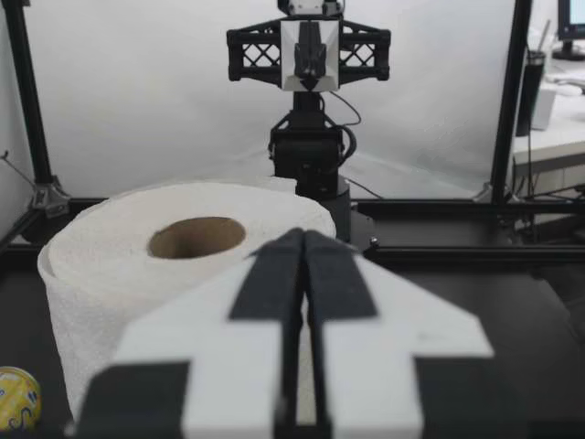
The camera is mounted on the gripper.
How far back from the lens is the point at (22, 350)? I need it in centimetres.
Around 59.3 centimetres
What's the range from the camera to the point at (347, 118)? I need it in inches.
Around 36.9 inches
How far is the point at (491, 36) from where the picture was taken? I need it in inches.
Around 34.1 inches
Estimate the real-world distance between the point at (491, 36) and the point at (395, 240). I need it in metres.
Around 0.340 metres
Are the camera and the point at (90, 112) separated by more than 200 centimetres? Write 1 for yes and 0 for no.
0
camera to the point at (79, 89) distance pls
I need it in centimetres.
Around 88.6 centimetres
